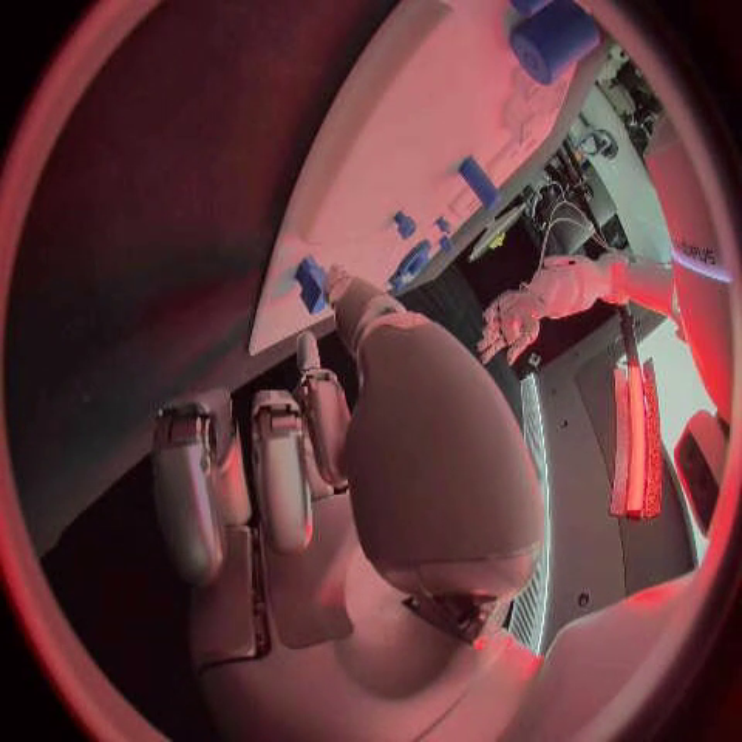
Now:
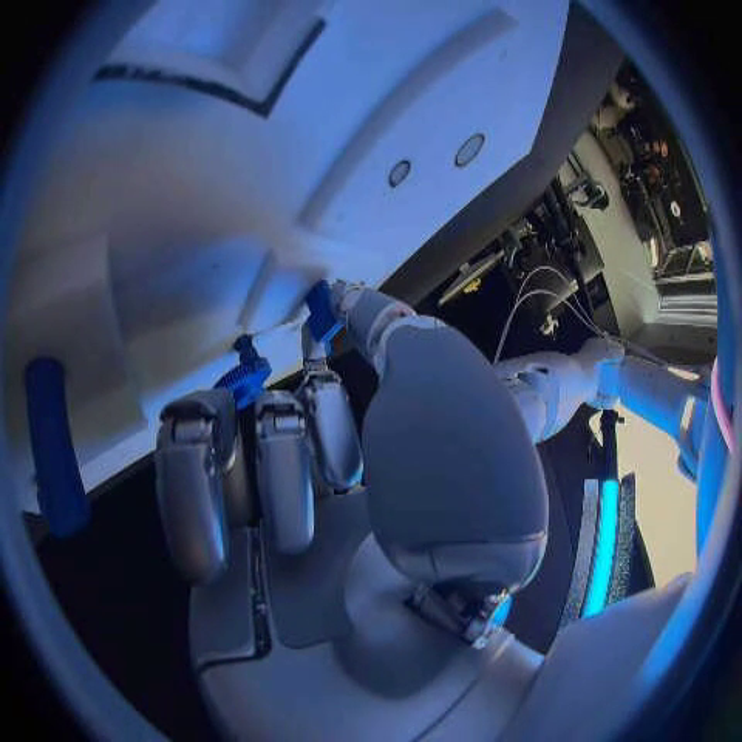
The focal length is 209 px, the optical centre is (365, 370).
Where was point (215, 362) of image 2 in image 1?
[424, 232]
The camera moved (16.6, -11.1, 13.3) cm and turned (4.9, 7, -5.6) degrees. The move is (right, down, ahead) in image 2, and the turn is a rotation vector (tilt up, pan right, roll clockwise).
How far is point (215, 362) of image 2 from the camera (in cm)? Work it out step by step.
In image 1: (424, 232)
Lens distortion: too large to triangulate
Depth by eye ≈ 12.7 cm
